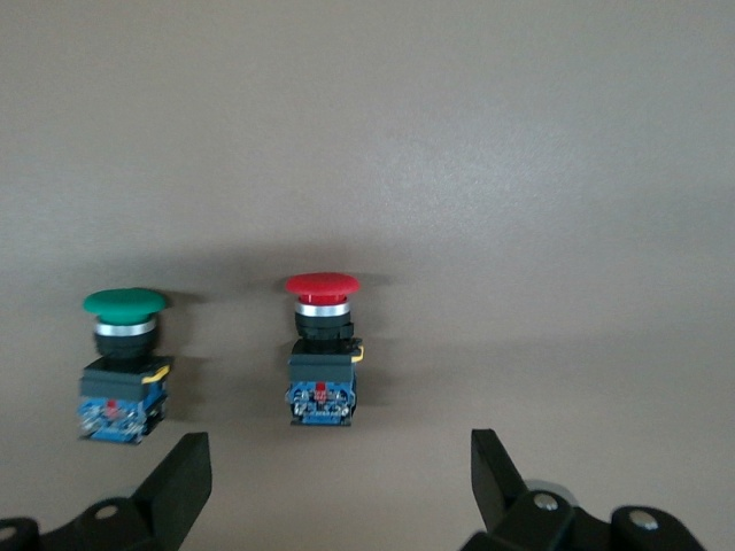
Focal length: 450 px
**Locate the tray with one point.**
Not in frame

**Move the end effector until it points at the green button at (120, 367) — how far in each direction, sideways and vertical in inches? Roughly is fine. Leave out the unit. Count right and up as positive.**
(-5, +0)

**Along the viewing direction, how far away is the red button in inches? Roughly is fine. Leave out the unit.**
9

